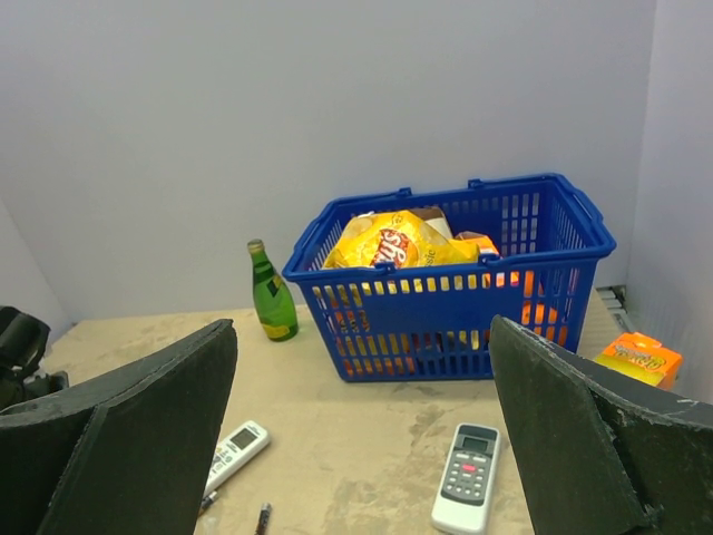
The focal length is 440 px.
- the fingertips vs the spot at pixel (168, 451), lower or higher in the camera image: higher
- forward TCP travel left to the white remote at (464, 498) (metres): 0.028
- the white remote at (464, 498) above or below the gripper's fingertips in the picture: below
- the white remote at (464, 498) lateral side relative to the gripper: right
